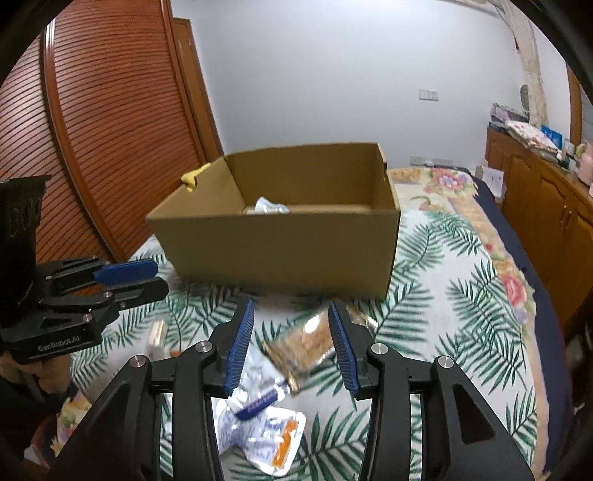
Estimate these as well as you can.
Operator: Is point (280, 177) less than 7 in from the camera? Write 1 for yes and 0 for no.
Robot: 0
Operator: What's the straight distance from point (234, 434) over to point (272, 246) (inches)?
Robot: 7.5 in
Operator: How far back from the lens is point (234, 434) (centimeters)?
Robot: 14.6 cm
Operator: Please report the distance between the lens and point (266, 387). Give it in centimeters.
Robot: 18.7 cm
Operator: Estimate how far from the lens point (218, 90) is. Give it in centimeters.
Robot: 172.9 cm
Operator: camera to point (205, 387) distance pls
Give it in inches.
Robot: 2.4 in
